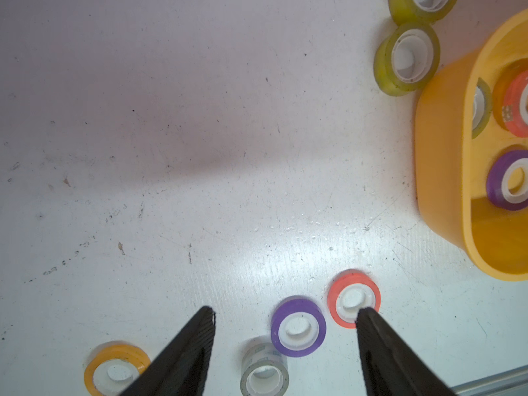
For the gripper to line up with the purple roll at (x=524, y=160), what vertical move in the gripper's frame is needed? -> 0.9 inches up
Relative to the gripper, how far over to the left or right is the purple roll at (x=524, y=160)? -> 8.8 inches to the right
